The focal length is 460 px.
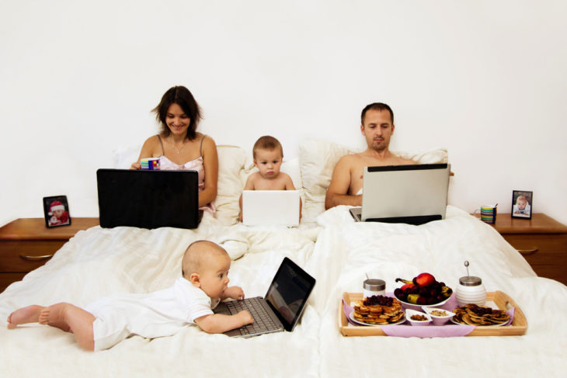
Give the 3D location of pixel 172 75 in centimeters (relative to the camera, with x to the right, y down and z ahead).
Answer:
(-65, -66, 270)

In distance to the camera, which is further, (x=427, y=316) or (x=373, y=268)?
(x=373, y=268)

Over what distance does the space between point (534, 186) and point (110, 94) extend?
259 centimetres

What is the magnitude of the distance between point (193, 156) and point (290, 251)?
3.15 ft

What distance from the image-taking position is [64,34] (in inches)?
105

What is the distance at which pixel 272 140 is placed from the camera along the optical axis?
2.33 metres

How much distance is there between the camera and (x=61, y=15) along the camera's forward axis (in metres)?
2.64

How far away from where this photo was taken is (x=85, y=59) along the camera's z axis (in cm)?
268

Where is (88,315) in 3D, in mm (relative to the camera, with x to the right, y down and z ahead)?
(-475, 308, 1125)

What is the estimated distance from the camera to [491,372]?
0.94 m

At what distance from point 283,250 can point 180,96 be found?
1.09 m

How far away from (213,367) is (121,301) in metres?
0.35

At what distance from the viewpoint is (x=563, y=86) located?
2.73m

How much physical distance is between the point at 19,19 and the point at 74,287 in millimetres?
1978

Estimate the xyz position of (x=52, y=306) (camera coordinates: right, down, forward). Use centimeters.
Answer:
(-57, 29, 114)

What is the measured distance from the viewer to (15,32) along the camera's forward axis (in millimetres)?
2646

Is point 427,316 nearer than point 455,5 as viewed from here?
Yes

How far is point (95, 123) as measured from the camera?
2.72m

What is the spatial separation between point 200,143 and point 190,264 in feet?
4.40

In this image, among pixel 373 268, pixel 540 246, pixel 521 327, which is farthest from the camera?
pixel 540 246

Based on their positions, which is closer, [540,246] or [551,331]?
[551,331]

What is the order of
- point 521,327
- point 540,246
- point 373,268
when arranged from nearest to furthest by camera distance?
point 521,327
point 373,268
point 540,246

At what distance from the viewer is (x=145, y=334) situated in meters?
1.15
